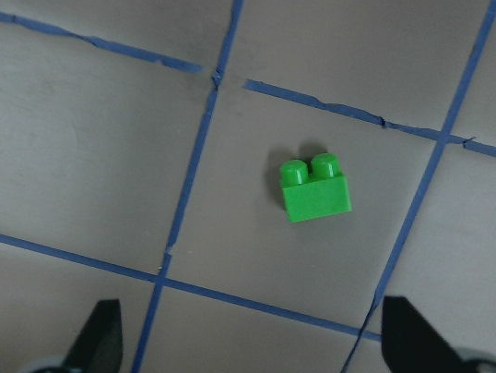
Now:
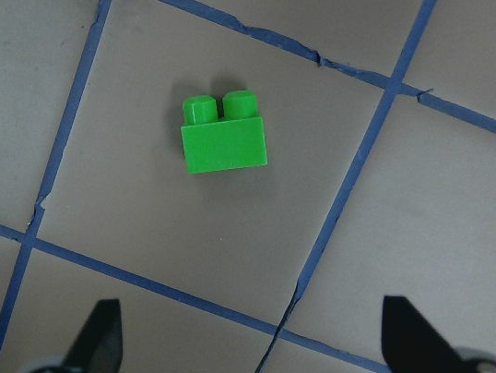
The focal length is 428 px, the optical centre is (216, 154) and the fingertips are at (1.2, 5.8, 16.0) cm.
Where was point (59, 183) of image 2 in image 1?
[182, 235]
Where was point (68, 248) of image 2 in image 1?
[191, 284]
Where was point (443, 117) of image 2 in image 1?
[484, 157]
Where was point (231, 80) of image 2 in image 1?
[315, 145]
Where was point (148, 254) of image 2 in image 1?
[255, 283]
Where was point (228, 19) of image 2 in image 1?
[309, 100]
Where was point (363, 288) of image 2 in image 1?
[426, 294]
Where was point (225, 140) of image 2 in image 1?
[317, 195]
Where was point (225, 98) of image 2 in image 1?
[314, 162]
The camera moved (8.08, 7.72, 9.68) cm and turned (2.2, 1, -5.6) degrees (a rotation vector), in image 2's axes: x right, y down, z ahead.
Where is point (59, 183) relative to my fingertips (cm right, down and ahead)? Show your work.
Same point in image 1: (182, 235)
Lens distortion: small
Corrected for the turn = (182, 235) rotated by (-2.2, -1, 5.6) degrees = (166, 248)
Parallax in x = 166 - 59 = 107 px
Pixels from centre = 166 - 216 = -50 px
Depth = (focal length · move right - pixels from centre · move ahead) / parallax = (428 · 8.08 - (-50) · 9.68) / 107 = (3458.24 - (-484)) / 107 = 3942.24 / 107 = 36.8 cm
Right of the camera = (x - centre x) · depth / focal length = (59 - 216) · 36.8 / 428 = -13.5 cm
Down from the camera = (y - centre y) · depth / focal length = (183 - 154) · 36.8 / 428 = 2.5 cm
Offset = (right, down, depth) - fingertips = (-13.5, 2.5, 36.8) - (1.2, 5.8, 16.0) = (-14.7, -3.3, 20.8) cm
Between the fingers? no
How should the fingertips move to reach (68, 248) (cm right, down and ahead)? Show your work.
Same point in image 1: (191, 284)
Lens distortion: small
Corrected for the turn = (191, 284) rotated by (-2.2, -1, 5.6) degrees = (170, 299)
Parallax in x = 170 - 68 = 102 px
Pixels from centre = 170 - 216 = -46 px
Depth = (focal length · move right - pixels from centre · move ahead) / parallax = (428 · 8.08 - (-46) · 9.68) / 102 = (3458.24 - (-445.28)) / 102 = 3903.52 / 102 = 38.3 cm
Right of the camera = (x - centre x) · depth / focal length = (68 - 216) · 38.3 / 428 = -13.2 cm
Down from the camera = (y - centre y) · depth / focal length = (248 - 154) · 38.3 / 428 = 8.4 cm
Offset = (right, down, depth) - fingertips = (-13.2, 8.4, 38.3) - (1.2, 5.8, 16.0) = (-14.4, 2.6, 22.3) cm
Between the fingers? no
